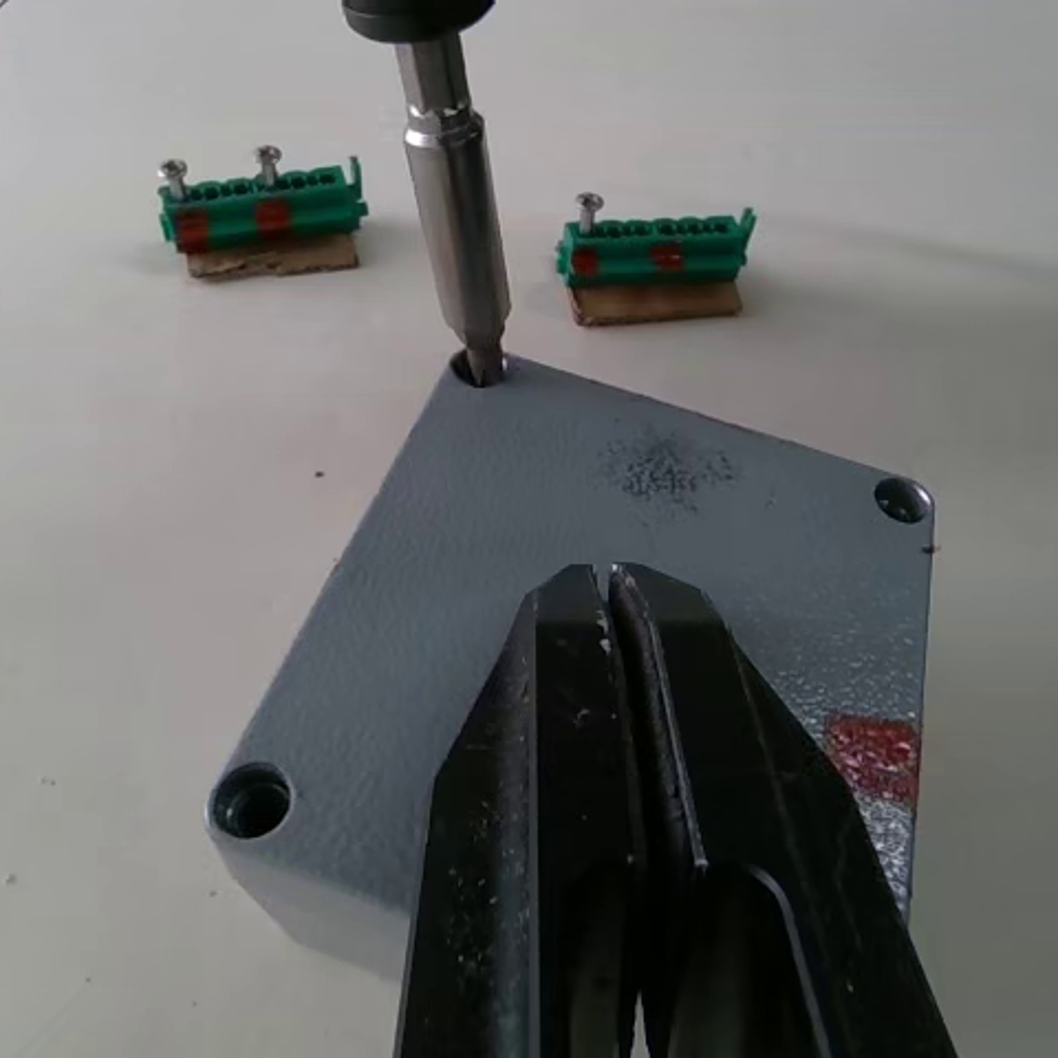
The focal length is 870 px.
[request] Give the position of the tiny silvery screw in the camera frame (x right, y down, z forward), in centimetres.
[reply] (1.6, -7.6, 20.4)
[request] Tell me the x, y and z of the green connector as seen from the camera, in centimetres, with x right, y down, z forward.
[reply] (4.2, -6.8, 21.2)
